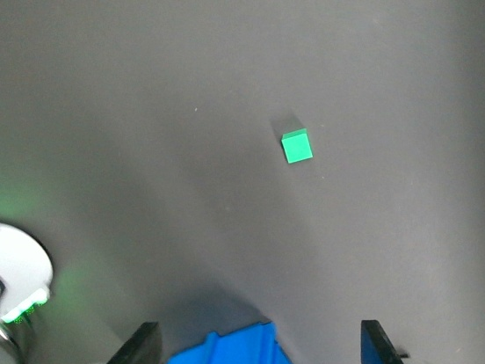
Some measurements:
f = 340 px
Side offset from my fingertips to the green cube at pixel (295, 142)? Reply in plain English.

Best guess: 2.6 centimetres to the right.

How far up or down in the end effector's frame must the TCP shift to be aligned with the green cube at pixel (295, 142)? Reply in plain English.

You'd move 13.4 centimetres up.

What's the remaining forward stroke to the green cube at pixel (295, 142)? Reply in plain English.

32.1 centimetres along the approach axis.

